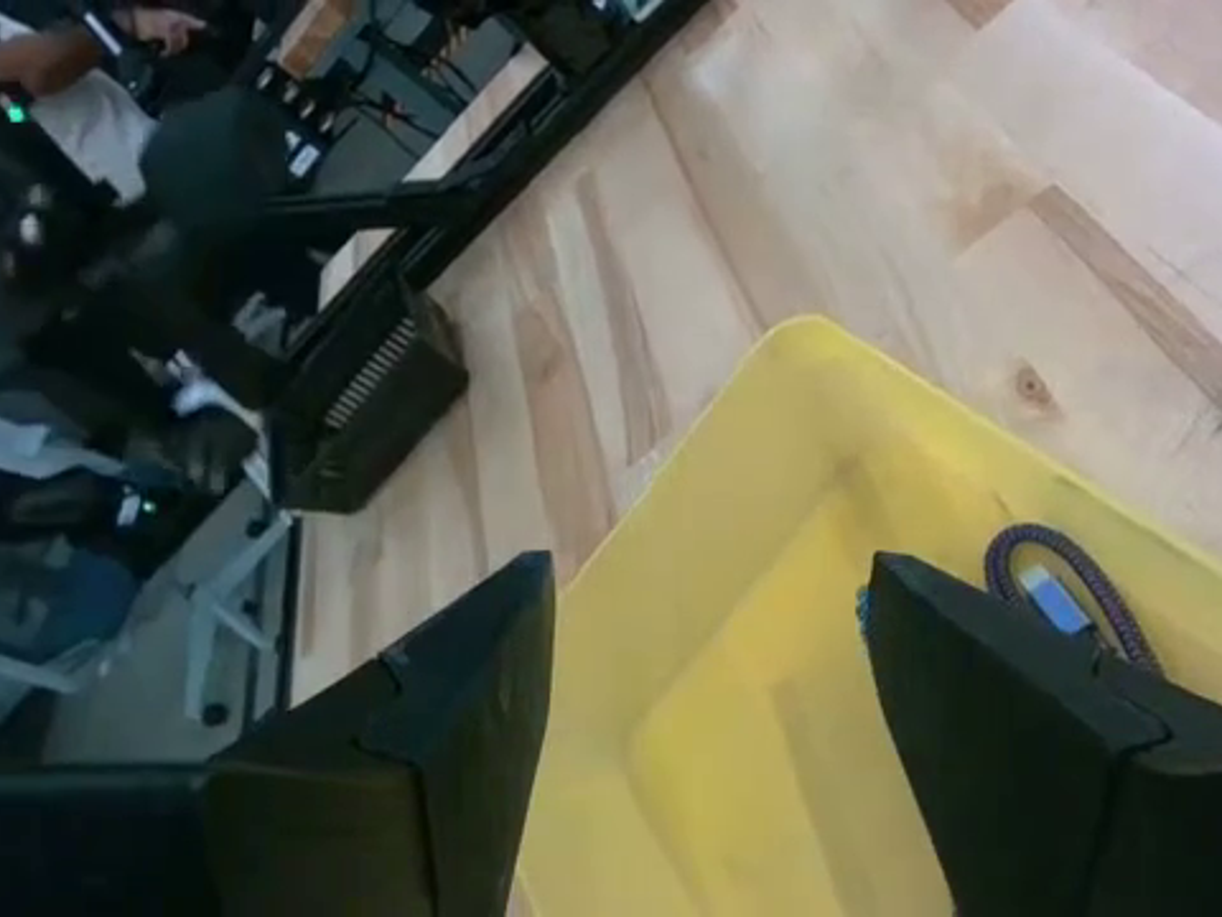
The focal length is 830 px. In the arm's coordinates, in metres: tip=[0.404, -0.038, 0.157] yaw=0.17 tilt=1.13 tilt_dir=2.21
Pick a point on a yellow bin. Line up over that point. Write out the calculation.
Yellow bin: at (721, 798)
Spot straight below the gripper: (1133, 785)
Error right in the image ≈ -0.128 m
Error up in the image ≈ 0.013 m
Image right, in the arm's axes = (cos(yaw), sin(yaw)) = (cos(0.17), sin(0.17)) = (0.986, 0.169)
Image up, in the arm's axes = (-sin(yaw), cos(yaw)) = (-0.169, 0.986)
Move = error right × image right + error up × image up = -0.128 × (0.986, 0.169) + 0.013 × (-0.169, 0.986) = (-0.128, -0.009) m
Target = tip + move = (0.404, -0.038) + (-0.128, -0.009) = (0.276, -0.047) m
Distance to move = √((-0.128)² + (-0.009)²) = 0.128 m
Already lined up (within 0.02 m)? 0.128 ≥ 0.02, so no
